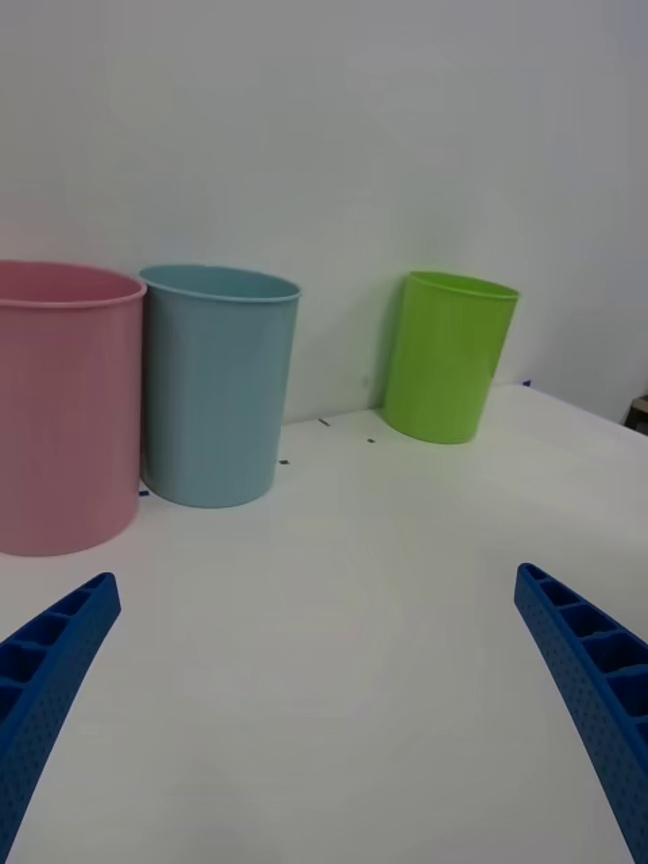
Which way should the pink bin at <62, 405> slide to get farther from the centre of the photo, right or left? Left
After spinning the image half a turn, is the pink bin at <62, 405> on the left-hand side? No
